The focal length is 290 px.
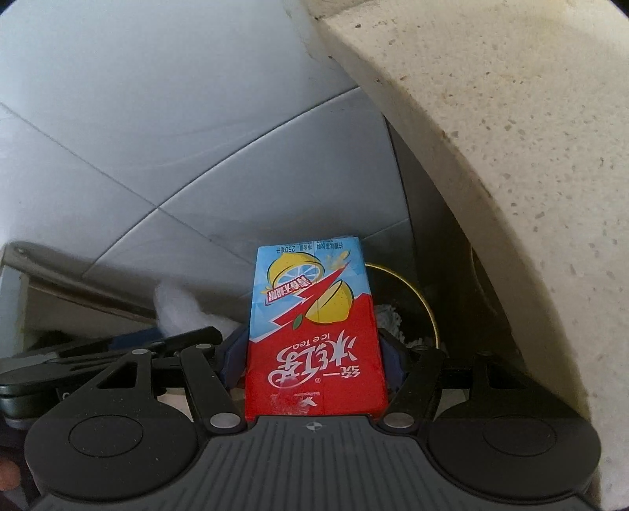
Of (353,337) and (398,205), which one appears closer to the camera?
(353,337)

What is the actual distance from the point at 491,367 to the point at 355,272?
8.4 centimetres

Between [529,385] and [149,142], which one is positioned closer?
[529,385]

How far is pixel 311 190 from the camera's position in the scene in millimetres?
305

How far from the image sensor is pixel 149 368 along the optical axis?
72mm

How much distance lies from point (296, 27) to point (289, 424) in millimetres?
212

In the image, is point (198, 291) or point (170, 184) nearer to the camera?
point (170, 184)

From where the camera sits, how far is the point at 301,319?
13.4 centimetres

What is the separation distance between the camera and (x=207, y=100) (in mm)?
180

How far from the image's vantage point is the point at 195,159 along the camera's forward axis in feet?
0.733

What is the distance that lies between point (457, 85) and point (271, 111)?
16.0cm

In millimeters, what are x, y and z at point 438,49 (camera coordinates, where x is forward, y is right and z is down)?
(90, 53, -91)

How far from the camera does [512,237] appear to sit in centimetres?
6.3

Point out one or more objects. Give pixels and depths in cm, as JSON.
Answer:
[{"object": "beige stone counter", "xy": [511, 157], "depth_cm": 6.8}]

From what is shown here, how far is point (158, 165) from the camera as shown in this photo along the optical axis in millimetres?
213

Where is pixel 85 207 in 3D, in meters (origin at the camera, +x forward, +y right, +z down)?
(0.213, -0.215, -0.055)

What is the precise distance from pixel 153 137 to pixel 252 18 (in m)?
0.116

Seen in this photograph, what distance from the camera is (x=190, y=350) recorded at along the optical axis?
0.094 metres
